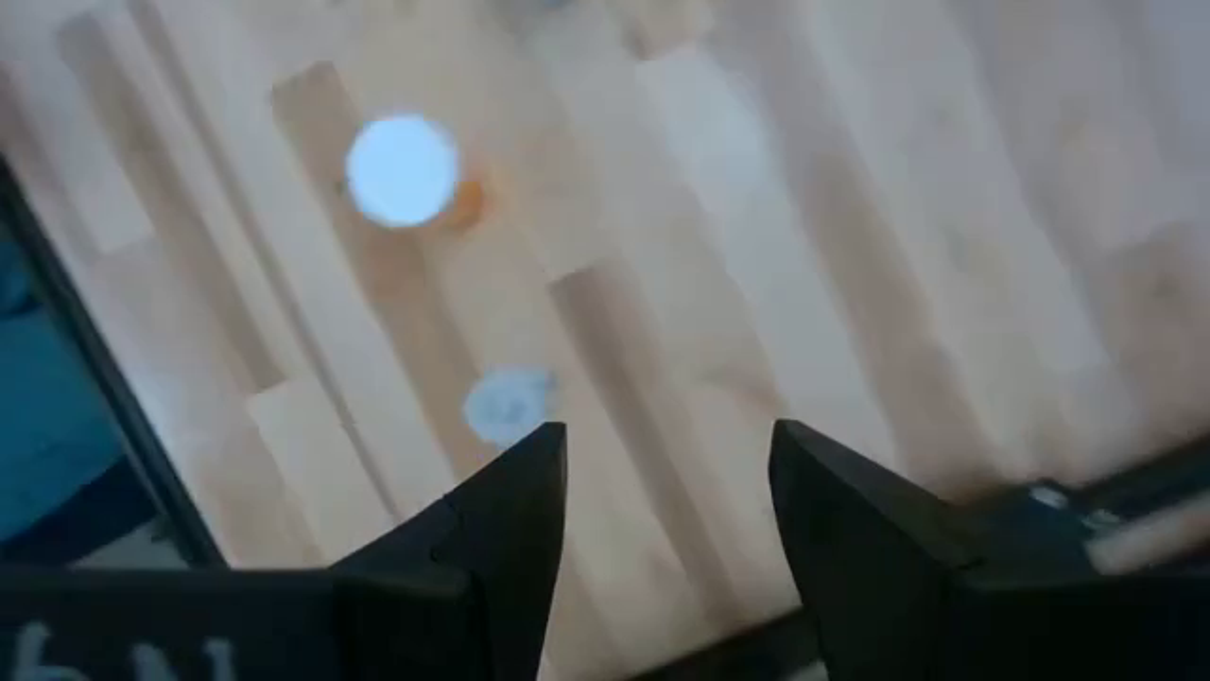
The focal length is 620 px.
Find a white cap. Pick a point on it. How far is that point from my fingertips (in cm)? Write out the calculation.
Where the fingertips would meet: pixel (670, 449), depth ≈ 10.9 cm
White cap: pixel (401, 163), depth ≈ 25.2 cm
Forward = object depth - fingertip depth = 25.2 - 10.9 = 14.3 cm
Right of the fingertips ≈ -9.6 cm
Down from the fingertips ≈ -9.3 cm
Straight-line distance = √(forward² + right² + down²) = √(14.3² + (-9.6)² + (-9.3)²) = 19.6 cm
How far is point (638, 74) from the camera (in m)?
0.309
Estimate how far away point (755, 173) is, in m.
0.312
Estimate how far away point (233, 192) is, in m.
0.322
